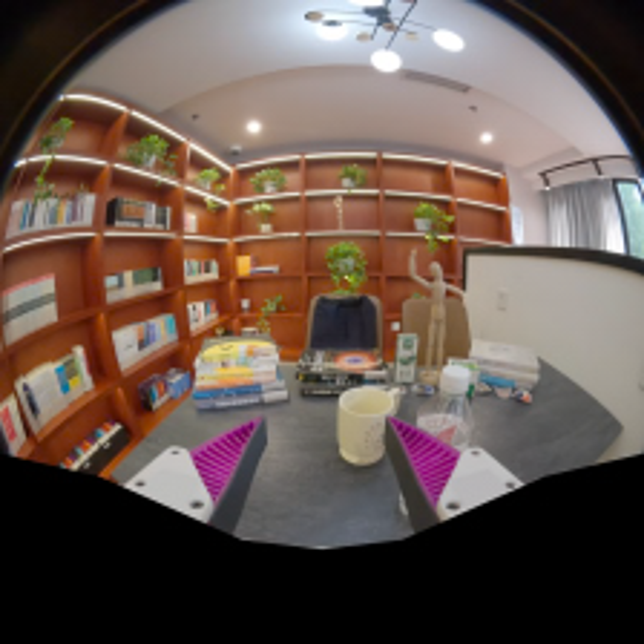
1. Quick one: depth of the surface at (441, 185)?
226 cm
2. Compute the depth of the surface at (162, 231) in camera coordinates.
141 cm
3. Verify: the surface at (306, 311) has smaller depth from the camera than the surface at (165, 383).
no
